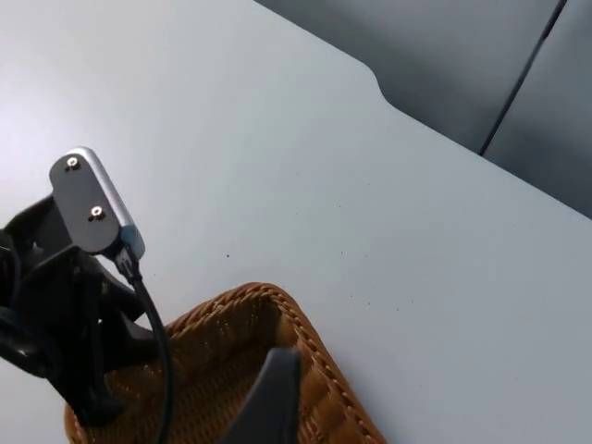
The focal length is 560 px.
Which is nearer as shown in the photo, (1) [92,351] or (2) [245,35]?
(1) [92,351]

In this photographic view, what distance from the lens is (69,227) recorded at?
1.014 ft

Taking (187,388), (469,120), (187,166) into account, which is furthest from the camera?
(469,120)

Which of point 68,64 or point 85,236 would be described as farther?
point 68,64

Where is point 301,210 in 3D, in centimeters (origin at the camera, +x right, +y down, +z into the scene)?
(0.6, -2.8, 56.2)

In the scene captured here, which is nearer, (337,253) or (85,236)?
(85,236)

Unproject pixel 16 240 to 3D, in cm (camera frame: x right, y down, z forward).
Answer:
(-16.0, 0.1, 32.6)

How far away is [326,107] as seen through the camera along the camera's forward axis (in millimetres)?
613

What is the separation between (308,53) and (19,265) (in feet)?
1.421

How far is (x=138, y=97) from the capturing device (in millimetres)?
615

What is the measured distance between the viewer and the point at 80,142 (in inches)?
23.29

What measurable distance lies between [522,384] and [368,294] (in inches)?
5.99

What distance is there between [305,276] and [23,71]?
39.1 centimetres

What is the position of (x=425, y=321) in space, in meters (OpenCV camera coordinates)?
(0.119, 0.076, 0.517)

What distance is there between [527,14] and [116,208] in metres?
0.429

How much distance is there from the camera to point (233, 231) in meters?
0.552

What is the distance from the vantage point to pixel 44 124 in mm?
600

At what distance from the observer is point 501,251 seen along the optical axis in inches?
21.50

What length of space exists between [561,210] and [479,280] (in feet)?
0.384

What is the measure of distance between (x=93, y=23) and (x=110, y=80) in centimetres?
8.7

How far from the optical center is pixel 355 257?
54.2 centimetres

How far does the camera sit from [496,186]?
57.5 centimetres

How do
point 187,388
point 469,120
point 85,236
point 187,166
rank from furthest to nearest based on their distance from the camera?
point 469,120, point 187,166, point 187,388, point 85,236
